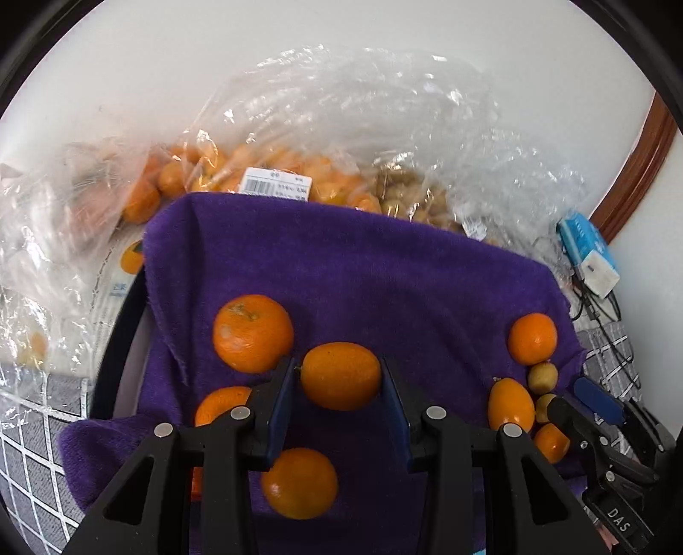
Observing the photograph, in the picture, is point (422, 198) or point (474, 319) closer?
point (474, 319)

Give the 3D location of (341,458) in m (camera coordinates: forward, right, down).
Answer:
(0.115, 0.002, 0.081)

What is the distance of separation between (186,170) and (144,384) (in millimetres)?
175

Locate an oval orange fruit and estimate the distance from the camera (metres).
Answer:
(340,376), 0.100 metres

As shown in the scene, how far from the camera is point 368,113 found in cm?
19.6

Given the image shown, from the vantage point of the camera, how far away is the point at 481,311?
0.606ft

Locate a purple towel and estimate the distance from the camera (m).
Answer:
(363,265), 0.183 m

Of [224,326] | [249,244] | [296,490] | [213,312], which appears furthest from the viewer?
[249,244]

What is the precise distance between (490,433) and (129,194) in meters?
0.237

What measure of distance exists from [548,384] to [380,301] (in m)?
0.144

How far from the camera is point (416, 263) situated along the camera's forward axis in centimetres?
18.8

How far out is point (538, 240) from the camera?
264 millimetres

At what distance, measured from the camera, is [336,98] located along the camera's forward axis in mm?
182

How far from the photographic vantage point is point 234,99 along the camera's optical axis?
15.8 centimetres

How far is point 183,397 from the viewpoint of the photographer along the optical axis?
110mm

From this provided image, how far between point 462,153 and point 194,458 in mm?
297

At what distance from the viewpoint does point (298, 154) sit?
7.58 inches

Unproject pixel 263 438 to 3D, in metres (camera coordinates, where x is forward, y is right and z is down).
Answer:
(0.068, -0.022, 0.042)

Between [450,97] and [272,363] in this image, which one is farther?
[450,97]
